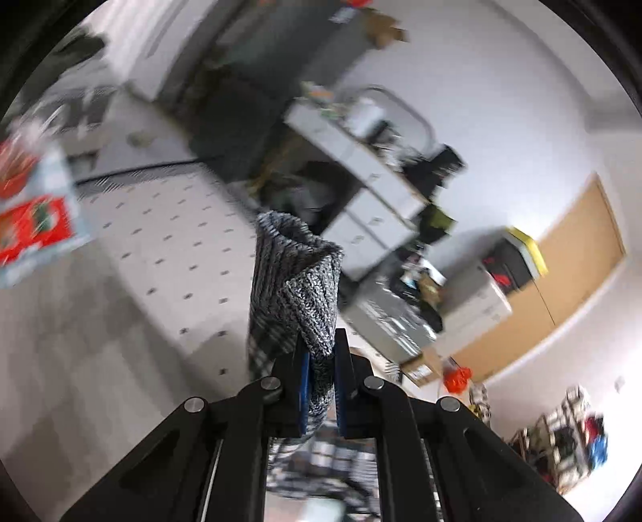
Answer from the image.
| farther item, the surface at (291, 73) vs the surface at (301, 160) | The surface at (301, 160) |
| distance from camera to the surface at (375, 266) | 55.3 in |
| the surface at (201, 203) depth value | 45.0 in |
